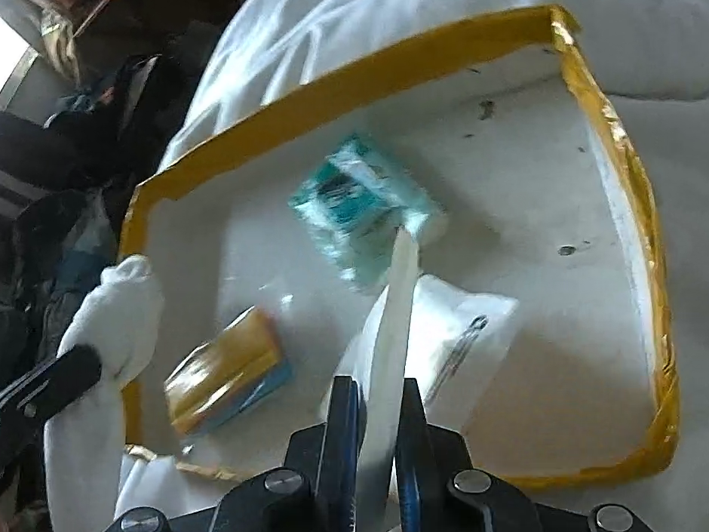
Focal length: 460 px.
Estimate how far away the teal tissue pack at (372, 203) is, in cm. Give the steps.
True size ≈ 5.7 cm
Edge pixels: (323, 253), (406, 170)
Apparent size = sqrt((406 - 323)^2 + (253 - 170)^2) = 117 px
Distance = focal length * true size / apparent size = 460 * 5.7 / 117 = 22.4 cm
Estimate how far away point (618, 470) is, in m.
0.116
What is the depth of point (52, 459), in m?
0.152
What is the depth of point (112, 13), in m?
1.658
